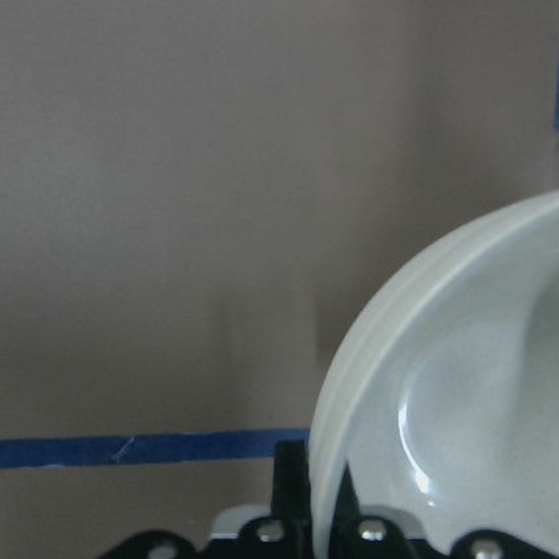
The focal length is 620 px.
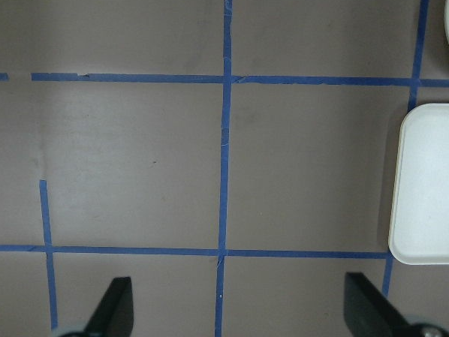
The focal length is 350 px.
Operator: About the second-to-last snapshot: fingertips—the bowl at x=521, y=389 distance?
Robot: 3.4 inches
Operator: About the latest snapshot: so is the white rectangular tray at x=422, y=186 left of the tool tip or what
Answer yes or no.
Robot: no
